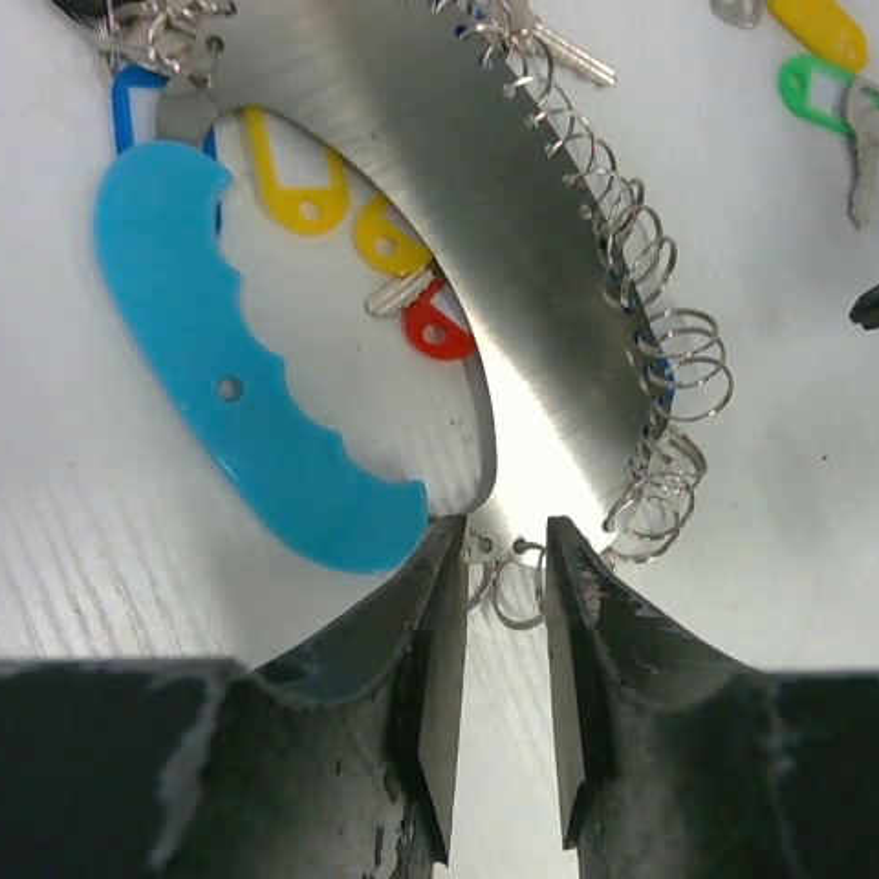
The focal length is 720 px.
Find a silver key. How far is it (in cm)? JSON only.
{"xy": [876, 127], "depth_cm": 25.6}
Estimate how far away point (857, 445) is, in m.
0.244
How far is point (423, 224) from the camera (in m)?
0.188
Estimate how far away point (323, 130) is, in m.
0.184
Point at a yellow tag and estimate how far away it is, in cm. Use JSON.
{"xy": [390, 251], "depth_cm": 19.0}
